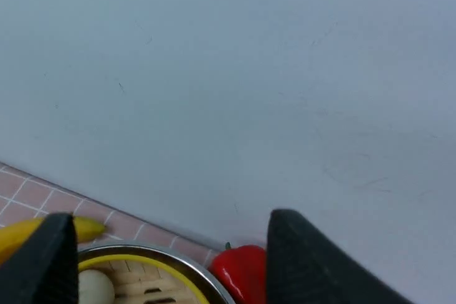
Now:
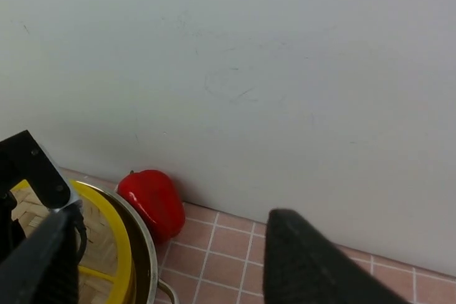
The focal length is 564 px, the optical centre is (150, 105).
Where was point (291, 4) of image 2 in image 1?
[449, 97]
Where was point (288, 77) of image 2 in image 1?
[433, 175]
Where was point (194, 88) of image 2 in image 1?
[309, 169]
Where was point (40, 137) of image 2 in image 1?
[127, 192]
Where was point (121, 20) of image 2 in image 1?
[227, 91]
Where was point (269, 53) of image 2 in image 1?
[411, 146]
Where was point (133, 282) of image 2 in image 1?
out of view
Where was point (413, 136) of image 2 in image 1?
out of view
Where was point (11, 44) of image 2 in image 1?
[101, 100]
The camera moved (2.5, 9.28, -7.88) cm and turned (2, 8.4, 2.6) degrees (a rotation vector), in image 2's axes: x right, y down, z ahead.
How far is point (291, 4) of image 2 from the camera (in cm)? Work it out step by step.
In image 1: (449, 97)
Lens distortion: small
Corrected for the turn = (449, 97) rotated by (-2, -8.4, -2.6) degrees = (350, 106)
Shift in y = 106 - 4 = 102 px
Pixels from centre = 106 - 105 = 1 px
Depth = (focal length * move down - pixels from centre * move ahead) / shift = (564 * 9.28 - 1 * (-7.88)) / 102 = (5233.92 - (-7.88)) / 102 = 5241.8 / 102 = 51.4 cm
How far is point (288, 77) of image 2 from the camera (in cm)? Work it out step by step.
In image 1: (433, 175)
Lens distortion: small
Corrected for the turn = (433, 175) rotated by (-2, -8.4, -2.6) degrees = (340, 180)
Shift in y = 180 - 77 = 103 px
Pixels from centre = 180 - 105 = 75 px
Depth = (focal length * move down - pixels from centre * move ahead) / shift = (564 * 9.28 - 75 * (-7.88)) / 103 = (5233.92 - (-591)) / 103 = 5824.92 / 103 = 56.6 cm
